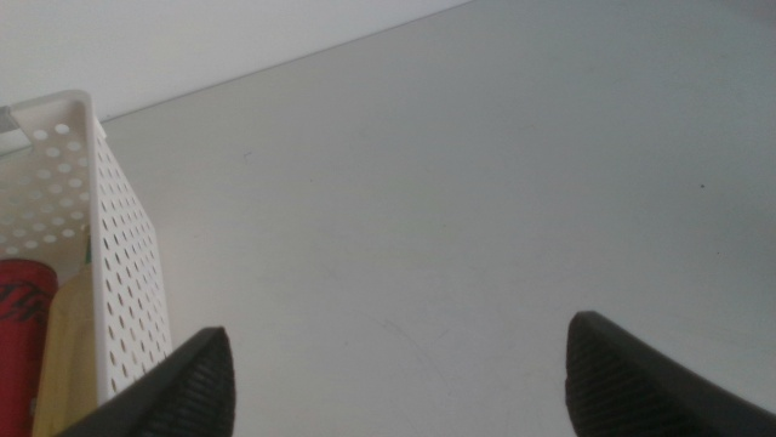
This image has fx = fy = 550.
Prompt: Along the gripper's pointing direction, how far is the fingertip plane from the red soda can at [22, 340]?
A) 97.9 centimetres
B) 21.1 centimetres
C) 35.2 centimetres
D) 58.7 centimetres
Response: B

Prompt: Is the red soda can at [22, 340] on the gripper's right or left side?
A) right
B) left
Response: B

